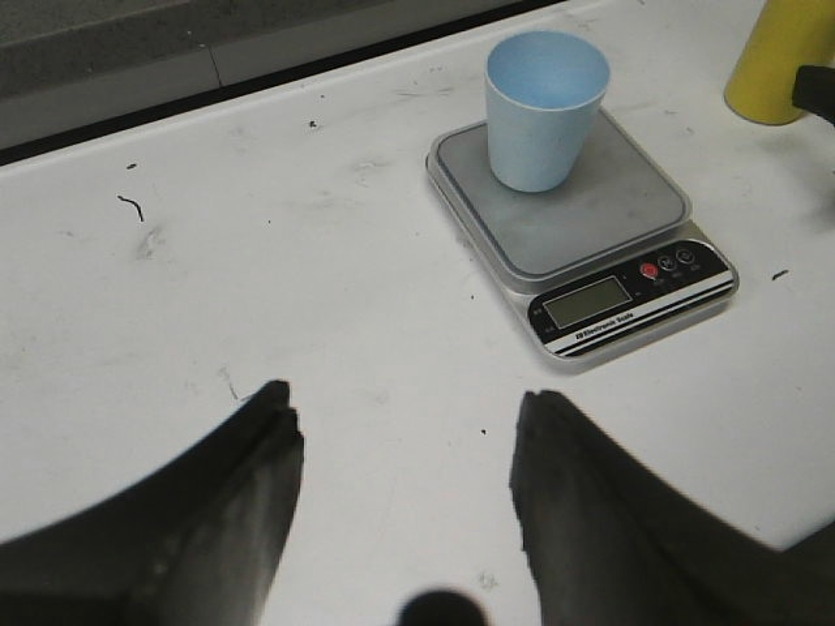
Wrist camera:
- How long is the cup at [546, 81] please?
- around 9.8 cm
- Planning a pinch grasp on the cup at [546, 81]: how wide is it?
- around 6.4 cm
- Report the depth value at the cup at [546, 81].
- around 42.4 cm
